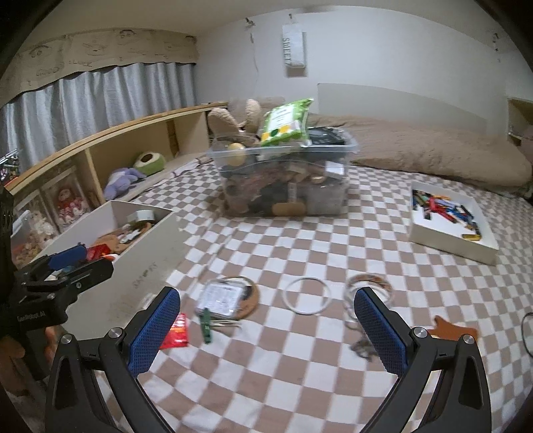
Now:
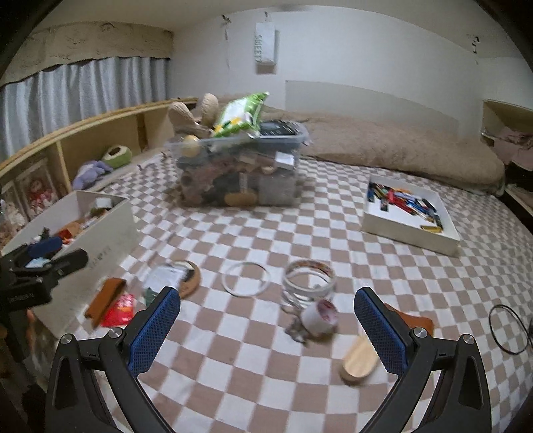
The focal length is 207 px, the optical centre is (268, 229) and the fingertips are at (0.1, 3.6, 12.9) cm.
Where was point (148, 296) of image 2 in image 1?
[205, 316]
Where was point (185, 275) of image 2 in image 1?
[243, 293]
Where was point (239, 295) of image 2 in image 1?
[302, 313]
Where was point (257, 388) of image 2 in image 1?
[326, 406]
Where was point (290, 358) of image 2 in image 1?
[356, 374]
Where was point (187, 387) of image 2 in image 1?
[254, 410]
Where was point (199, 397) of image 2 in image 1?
[268, 419]
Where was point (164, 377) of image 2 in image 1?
[229, 401]
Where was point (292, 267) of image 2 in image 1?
[351, 282]
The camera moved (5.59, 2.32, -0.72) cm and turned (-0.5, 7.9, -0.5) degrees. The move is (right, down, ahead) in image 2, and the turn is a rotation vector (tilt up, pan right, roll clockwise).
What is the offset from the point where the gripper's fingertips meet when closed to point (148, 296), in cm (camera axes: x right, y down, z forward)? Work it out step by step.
In image 1: (205, 316)
Lens distortion: too large to triangulate
Depth by eye ≈ 28.1 cm
Right of the camera ≈ -19.4 cm
Down from the camera ≈ 10.9 cm
From the fingertips = (right, down, depth) - fingertips = (-19.4, 10.9, 28.1) - (0.1, 3.6, 12.9) = (-19.5, 7.3, 15.2) cm
Between the fingers? no
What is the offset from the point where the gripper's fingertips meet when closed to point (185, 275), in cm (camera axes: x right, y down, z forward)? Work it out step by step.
In image 1: (243, 293)
Lens distortion: too large to triangulate
Depth by eye ≈ 32.3 cm
Right of the camera ≈ -14.1 cm
Down from the camera ≈ 7.9 cm
From the fingertips = (right, down, depth) - fingertips = (-14.1, 7.9, 32.3) - (0.1, 3.6, 12.9) = (-14.2, 4.3, 19.4) cm
Between the fingers? no
